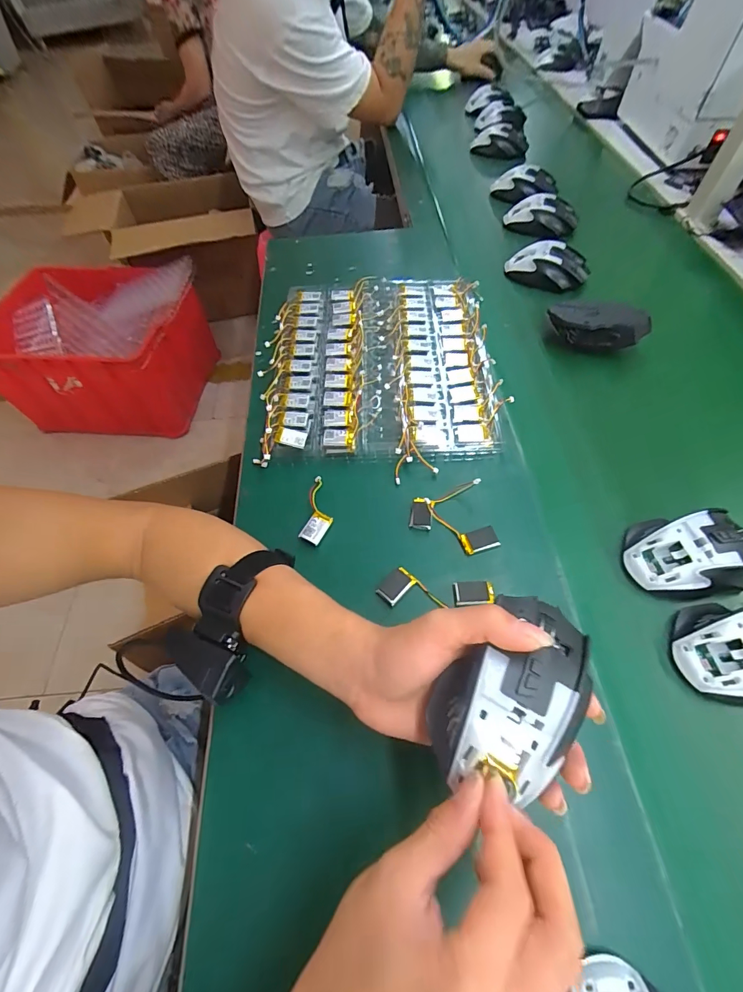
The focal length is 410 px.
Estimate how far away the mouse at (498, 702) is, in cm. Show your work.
Edge pixels: (539, 599), (450, 789)
Actual span ~ 11.7 cm
Apparent span = sqrt((539 - 450)**2 + (789 - 599)**2) = 210 px
Distance from the camera = focal length * actual span / apparent span = 410 * 11.7 / 210 = 22.8 cm
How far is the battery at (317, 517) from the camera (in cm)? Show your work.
Edge pixels: (322, 478), (306, 542)
Actual span ~ 6.5 cm
Apparent span = sqrt((322 - 306)**2 + (542 - 478)**2) = 66 px
Distance from the camera = focal length * actual span / apparent span = 410 * 6.5 / 66 = 40.4 cm
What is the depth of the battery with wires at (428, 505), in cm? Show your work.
Edge pixels: (419, 530), (476, 478)
Actual span ~ 7.5 cm
Apparent span = sqrt((476 - 419)**2 + (530 - 478)**2) = 77 px
Distance from the camera = focal length * actual span / apparent span = 410 * 7.5 / 77 = 39.9 cm
